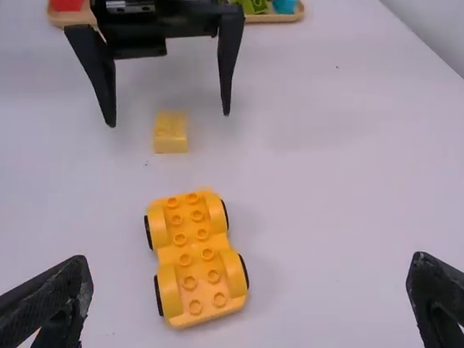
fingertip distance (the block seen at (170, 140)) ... 229 mm.
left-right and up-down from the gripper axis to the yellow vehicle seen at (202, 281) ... Left by 32 mm; down by 101 mm.
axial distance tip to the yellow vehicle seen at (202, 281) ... 89 mm.
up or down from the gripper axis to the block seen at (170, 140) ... Down.
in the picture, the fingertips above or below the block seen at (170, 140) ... Below.
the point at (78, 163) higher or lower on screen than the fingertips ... Higher.
